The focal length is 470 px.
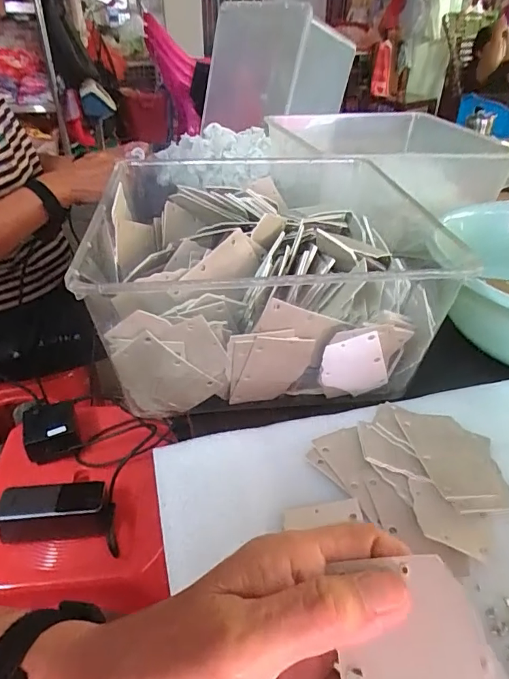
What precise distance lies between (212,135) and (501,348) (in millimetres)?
705

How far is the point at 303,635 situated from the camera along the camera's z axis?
0.492ft

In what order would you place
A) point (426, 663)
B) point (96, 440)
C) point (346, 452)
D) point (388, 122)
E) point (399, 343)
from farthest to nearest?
1. point (388, 122)
2. point (96, 440)
3. point (399, 343)
4. point (346, 452)
5. point (426, 663)

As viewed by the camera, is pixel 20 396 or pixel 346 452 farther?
pixel 20 396

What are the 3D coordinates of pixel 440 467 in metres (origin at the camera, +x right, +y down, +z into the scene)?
(0.133, 0.091, 0.333)

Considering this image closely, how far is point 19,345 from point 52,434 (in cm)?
22.7

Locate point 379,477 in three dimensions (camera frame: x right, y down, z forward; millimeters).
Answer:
(90, 100, 338)

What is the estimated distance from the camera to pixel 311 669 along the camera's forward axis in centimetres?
19.6

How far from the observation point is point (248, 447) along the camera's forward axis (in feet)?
1.22

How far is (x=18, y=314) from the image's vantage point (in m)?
0.83

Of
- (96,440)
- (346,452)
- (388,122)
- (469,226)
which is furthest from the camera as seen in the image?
(388,122)

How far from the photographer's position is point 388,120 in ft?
2.80

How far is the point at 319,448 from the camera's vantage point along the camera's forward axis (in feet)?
1.19

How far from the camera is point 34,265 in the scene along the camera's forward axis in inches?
32.62

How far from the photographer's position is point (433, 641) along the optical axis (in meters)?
0.16

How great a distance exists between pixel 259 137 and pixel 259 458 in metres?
0.74

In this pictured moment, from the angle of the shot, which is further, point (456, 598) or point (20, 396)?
point (20, 396)

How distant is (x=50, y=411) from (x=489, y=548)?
644 millimetres

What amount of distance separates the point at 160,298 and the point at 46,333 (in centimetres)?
55.5

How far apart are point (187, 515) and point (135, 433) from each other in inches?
15.72

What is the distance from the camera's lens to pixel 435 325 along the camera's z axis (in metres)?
0.39

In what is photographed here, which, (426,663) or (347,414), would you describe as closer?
(426,663)

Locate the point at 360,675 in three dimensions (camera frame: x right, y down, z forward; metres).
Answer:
(0.037, 0.119, 0.164)
